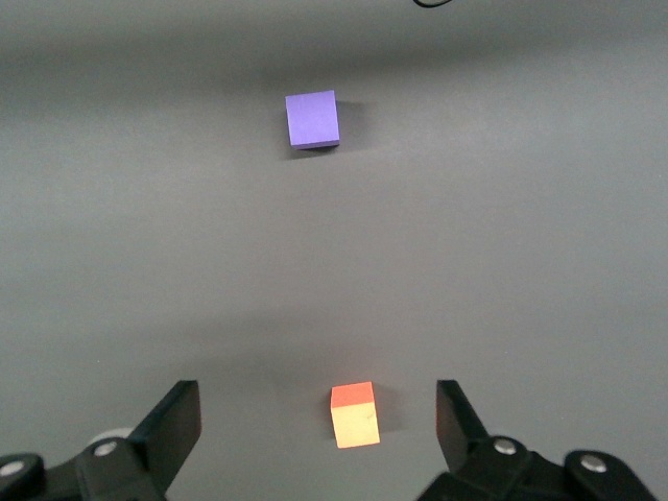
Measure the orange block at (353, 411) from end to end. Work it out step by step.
Physical size ≈ 8.5 cm
Edges: (349, 384), (358, 446)
Size in the image = √((358 − 349)² + (446 − 384)²) = 63 px
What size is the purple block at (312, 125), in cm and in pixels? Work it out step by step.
Physical size ≈ 6.5 cm
Edges: (309, 93), (315, 147)
Size in the image = √((315 − 309)² + (147 − 93)²) = 54 px
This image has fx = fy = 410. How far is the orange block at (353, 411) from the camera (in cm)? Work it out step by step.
Depth = focal length × physical size ÷ size in the image = 410 × 8.5 ÷ 63 = 55.3 cm
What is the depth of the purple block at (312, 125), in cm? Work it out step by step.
Depth = focal length × physical size ÷ size in the image = 410 × 6.5 ÷ 54 = 49.4 cm
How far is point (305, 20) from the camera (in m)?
0.535
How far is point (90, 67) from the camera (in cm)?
55.0
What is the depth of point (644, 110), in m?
0.542
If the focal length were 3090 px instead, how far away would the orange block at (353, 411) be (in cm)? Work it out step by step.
Depth = focal length × physical size ÷ size in the image = 3090 × 8.5 ÷ 63 = 416.9 cm
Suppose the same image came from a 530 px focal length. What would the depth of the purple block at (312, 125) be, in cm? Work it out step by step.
Depth = focal length × physical size ÷ size in the image = 530 × 6.5 ÷ 54 = 63.8 cm
